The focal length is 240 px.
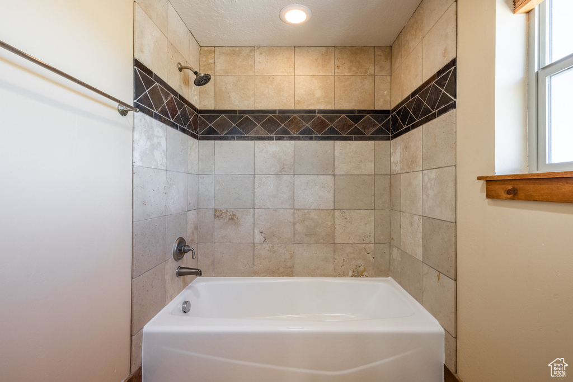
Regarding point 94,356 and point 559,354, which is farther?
point 94,356

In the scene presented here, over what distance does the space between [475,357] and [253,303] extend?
140 cm

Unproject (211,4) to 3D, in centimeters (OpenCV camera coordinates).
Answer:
(-49, -121, 154)

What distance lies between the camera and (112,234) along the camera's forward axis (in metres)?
1.08

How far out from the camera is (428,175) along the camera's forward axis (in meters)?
1.43

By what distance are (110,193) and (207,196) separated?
0.93m

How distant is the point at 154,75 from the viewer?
138cm

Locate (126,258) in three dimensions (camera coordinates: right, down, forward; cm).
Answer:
(-78, 33, 116)

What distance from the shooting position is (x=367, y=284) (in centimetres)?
189

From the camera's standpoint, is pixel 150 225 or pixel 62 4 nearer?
pixel 62 4

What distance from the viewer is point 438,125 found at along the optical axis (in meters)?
1.33

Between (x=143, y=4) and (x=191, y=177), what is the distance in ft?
3.51

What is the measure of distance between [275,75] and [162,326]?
1911 mm

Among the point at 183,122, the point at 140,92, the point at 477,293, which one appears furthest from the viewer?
the point at 183,122

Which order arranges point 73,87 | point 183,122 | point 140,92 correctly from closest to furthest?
point 73,87, point 140,92, point 183,122

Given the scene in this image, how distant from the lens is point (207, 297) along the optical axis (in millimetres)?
1836

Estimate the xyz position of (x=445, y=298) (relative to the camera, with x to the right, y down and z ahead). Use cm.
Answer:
(84, 57, 126)

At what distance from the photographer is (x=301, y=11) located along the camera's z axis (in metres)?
1.58

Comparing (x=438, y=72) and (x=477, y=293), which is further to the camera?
(x=438, y=72)

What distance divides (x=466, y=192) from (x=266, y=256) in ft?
4.72

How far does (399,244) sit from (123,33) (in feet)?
6.92

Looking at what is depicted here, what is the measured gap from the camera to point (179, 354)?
1.25m

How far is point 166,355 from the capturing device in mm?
1255
